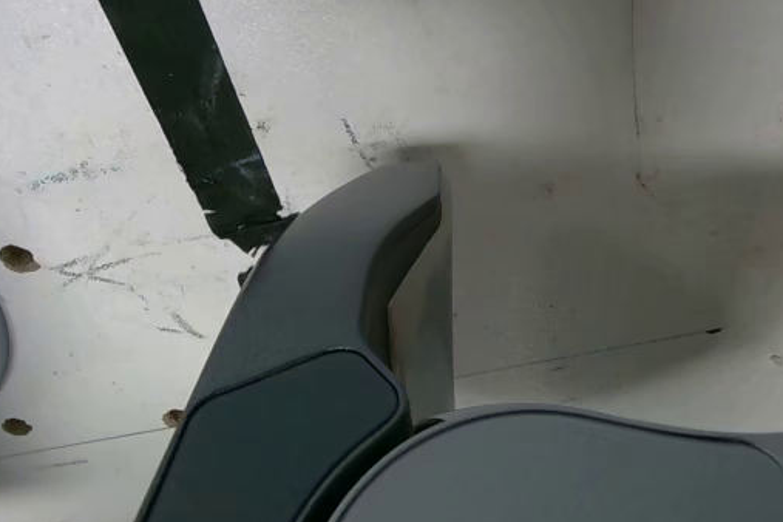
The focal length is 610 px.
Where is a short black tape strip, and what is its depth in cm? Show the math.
Location: (172, 62)
Edge pixels: (133, 71), (213, 38)
Size in pixels = √((213 − 133)² + (71 − 38)²) = 87 px
Real size ≈ 2.0 cm
Depth = focal length × real size ÷ size in pixels = 610 × 2.0 ÷ 87 = 14.0 cm
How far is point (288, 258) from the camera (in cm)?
9.1
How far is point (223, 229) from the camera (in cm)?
15.5
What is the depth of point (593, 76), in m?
0.140
